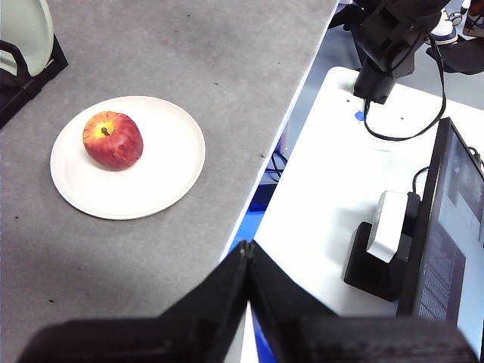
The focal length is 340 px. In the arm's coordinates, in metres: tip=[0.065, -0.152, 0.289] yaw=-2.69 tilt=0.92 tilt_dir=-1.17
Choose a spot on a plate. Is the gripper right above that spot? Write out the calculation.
Plate: at (140, 190)
Where the gripper would land: (233, 347)
Error right in the picture ≈ -0.127 m
Error up in the picture ≈ 0.189 m
Picture right, in the arm's axes = (cos(yaw), sin(yaw)) = (cos(-2.69), sin(-2.69)) = (-0.900, -0.436)
Picture up, in the arm's axes = (-sin(yaw), cos(yaw)) = (0.436, -0.900)
Move = error right * picture right + error up * picture up = -0.127 * (-0.900, -0.436) + 0.189 * (0.436, -0.900) = (0.197, -0.115) m
New position = tip + move = (0.065, -0.152) + (0.197, -0.115) = (0.262, -0.267) m
Length of the move = sqrt(0.197^2 + (-0.115)^2) = 0.228 m
Lined up (within 0.02 m)? 0.228 >= 0.02, so no
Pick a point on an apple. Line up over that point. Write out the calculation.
Apple: at (111, 136)
Where the gripper would land: (233, 347)
Error right in the picture ≈ -0.161 m
Error up in the picture ≈ 0.239 m
Picture right, in the arm's axes = (cos(yaw), sin(yaw)) = (cos(-2.69), sin(-2.69)) = (-0.900, -0.436)
Picture up, in the arm's axes = (-sin(yaw), cos(yaw)) = (0.436, -0.900)
Move = error right * picture right + error up * picture up = -0.161 * (-0.900, -0.436) + 0.239 * (0.436, -0.900) = (0.249, -0.145) m
New position = tip + move = (0.065, -0.152) + (0.249, -0.145) = (0.314, -0.297) m
Length of the move = sqrt(0.249^2 + (-0.145)^2) = 0.288 m
Lined up already (within 0.02 m)? 0.288 >= 0.02, so no
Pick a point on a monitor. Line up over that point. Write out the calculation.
Monitor: at (442, 289)
Where the gripper would land: (233, 347)
Error right in the picture ≈ 0.198 m
Error up in the picture ≈ 0.039 m
Picture right, in the arm's axes = (cos(yaw), sin(yaw)) = (cos(-2.69), sin(-2.69)) = (-0.900, -0.436)
Picture up, in the arm's axes = (-sin(yaw), cos(yaw)) = (0.436, -0.900)
Move = error right * picture right + error up * picture up = 0.198 * (-0.900, -0.436) + 0.039 * (0.436, -0.900) = (-0.161, -0.121) m
New position = tip + move = (0.065, -0.152) + (-0.161, -0.121) = (-0.096, -0.273) m
Length of the move = sqrt((-0.161)^2 + (-0.121)^2) = 0.201 m
Lined up already (within 0.02 m)? 0.201 >= 0.02, so no
